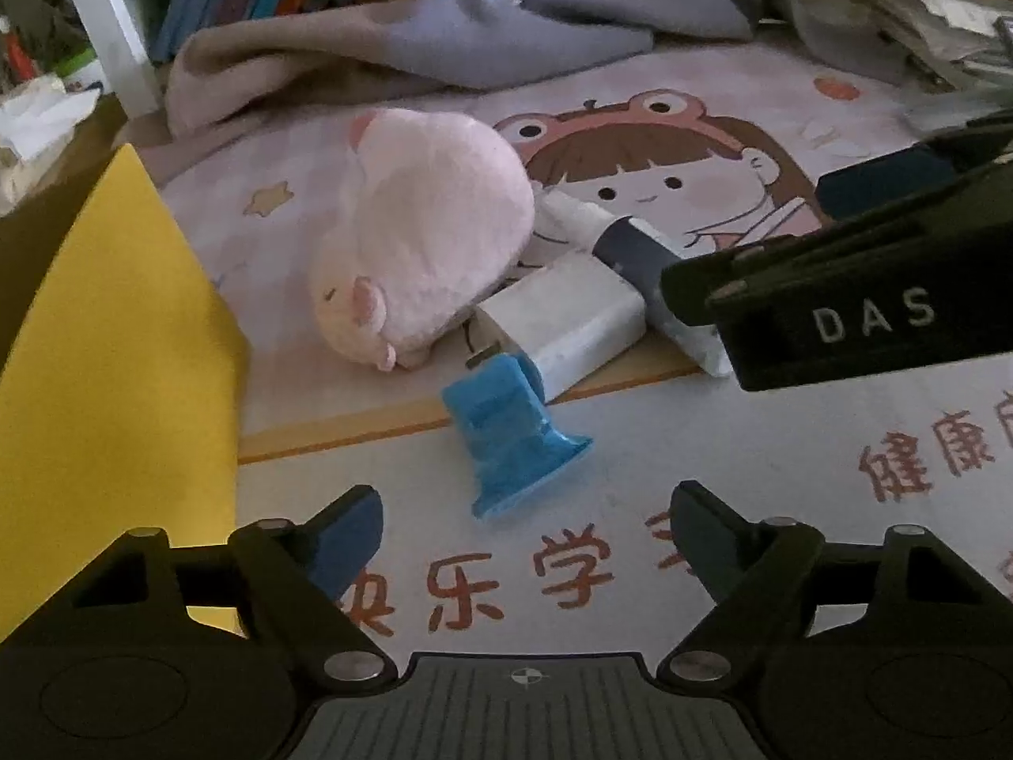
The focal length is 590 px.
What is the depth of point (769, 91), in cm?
36.7
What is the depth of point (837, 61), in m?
0.390
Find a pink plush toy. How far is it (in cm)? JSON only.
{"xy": [437, 213], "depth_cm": 21.2}
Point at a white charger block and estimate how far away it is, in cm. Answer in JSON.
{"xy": [573, 313], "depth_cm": 21.8}
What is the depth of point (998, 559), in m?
0.157
